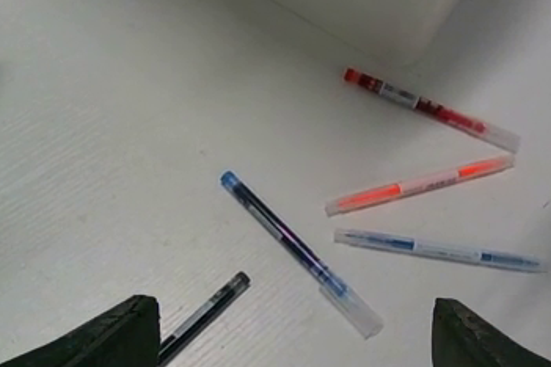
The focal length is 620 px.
**Question:** Does the red pen at [474, 126] fall inside a 20 cm radius around the gripper's fingertips?
A) Yes
B) No
**Answer:** B)

**Question:** In what sideways direction, relative to this photo, does the orange pen at [374, 196] have to be moved to line up with the gripper?
A) right
B) left
**Answer:** B)

**Question:** Would the blue pen at [335, 289] be too far away for the gripper fingertips to reach if they can move at most 50 cm in a straight line?
A) Yes
B) No
**Answer:** B)

**Question:** To get to the blue pen at [335, 289], does the orange pen at [374, 196] need to travel up or down in the frame?
A) down
B) up
**Answer:** A)

**Question:** do the fingertips undershoot the orange pen at [374, 196] when the gripper goes 50 cm forward?
A) Yes
B) No
**Answer:** B)

